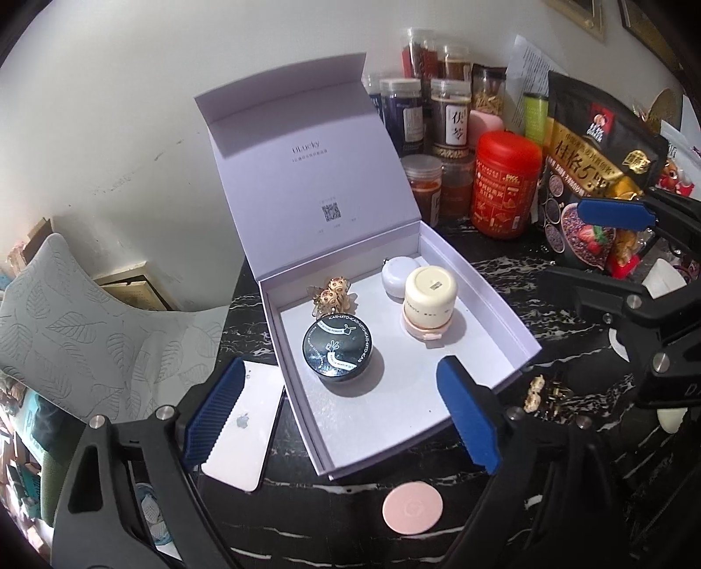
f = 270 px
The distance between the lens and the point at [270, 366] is 284 millimetres.
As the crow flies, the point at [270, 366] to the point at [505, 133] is 457 millimetres.
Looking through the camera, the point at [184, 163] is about 460 millimetres away.
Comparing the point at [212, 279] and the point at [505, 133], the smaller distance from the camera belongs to the point at [505, 133].
